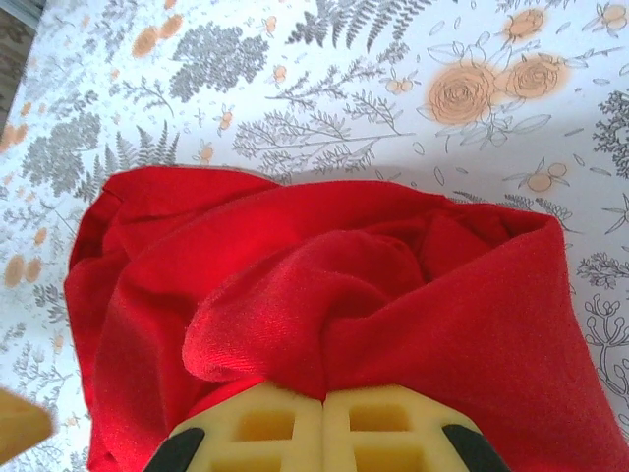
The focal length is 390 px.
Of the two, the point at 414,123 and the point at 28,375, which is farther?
the point at 28,375

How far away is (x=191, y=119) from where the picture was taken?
363mm

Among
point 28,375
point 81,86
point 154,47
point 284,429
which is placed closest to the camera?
point 284,429

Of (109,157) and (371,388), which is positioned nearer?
(371,388)

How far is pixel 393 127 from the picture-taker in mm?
264

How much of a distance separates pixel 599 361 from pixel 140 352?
25.0 centimetres

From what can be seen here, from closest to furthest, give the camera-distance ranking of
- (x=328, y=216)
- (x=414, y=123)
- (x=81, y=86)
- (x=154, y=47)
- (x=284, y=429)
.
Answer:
(x=284, y=429), (x=328, y=216), (x=414, y=123), (x=154, y=47), (x=81, y=86)

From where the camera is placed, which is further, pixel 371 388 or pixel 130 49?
pixel 130 49

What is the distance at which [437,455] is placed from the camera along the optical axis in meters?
0.056

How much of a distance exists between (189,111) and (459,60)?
0.246 m

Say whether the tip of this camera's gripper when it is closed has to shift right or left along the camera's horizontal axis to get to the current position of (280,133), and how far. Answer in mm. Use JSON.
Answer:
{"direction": "left", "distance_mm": 31}

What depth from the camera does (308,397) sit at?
0.073 meters

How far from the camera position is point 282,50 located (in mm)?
330

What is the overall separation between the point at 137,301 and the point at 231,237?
0.074 metres

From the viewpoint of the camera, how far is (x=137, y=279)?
25.8 centimetres

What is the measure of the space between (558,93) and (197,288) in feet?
0.824

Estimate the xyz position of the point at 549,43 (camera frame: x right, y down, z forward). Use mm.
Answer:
(141, -116, 229)

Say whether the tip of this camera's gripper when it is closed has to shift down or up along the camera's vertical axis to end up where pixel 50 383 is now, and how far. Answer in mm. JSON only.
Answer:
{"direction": "down", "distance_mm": 107}

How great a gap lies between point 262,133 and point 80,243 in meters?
0.197

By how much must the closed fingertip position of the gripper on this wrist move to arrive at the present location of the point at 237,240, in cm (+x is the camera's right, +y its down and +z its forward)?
(-5.3, -3.3, 15.6)

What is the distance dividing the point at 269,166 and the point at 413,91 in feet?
0.395

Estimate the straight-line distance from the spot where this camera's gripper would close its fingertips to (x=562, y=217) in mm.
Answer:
177

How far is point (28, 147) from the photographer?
0.499 m

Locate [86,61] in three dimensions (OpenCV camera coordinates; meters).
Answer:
(-0.294, -0.222, 0.484)

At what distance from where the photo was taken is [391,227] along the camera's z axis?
0.731ft

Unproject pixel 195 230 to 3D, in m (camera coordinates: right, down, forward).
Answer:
(-0.081, -0.003, 0.255)

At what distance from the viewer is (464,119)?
242mm
